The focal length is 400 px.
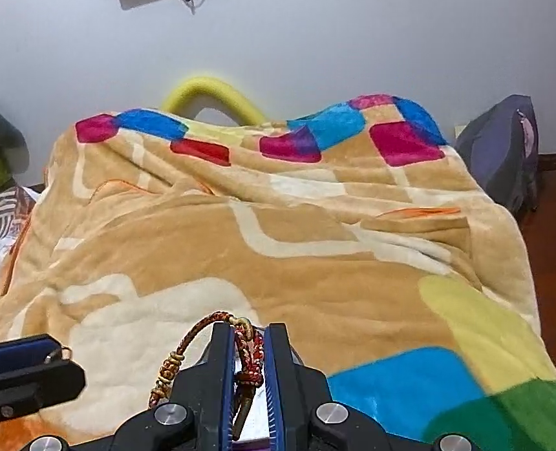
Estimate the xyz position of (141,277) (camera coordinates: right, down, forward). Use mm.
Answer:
(-127, 49, 358)

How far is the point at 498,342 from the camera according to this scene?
0.253 m

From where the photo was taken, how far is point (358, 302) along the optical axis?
0.307 meters

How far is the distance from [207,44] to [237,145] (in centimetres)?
75.6

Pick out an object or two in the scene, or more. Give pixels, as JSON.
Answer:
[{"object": "bracelet", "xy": [248, 360]}]

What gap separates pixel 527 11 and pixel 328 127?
1.114 metres

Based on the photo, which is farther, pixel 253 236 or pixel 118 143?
pixel 118 143

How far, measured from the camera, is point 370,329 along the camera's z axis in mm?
277

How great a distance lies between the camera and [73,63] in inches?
53.41

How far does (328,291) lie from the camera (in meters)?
0.326

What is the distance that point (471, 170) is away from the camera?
1262 mm

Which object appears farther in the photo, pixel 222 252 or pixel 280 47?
pixel 280 47

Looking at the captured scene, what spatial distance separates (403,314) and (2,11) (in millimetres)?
1823

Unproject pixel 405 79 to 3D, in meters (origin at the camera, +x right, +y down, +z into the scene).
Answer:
(0.468, -0.527, 1.335)

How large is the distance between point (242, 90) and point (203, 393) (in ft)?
4.692

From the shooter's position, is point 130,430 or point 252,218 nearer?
point 130,430

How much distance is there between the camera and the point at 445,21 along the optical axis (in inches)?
46.90

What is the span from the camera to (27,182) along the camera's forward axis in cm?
169.0
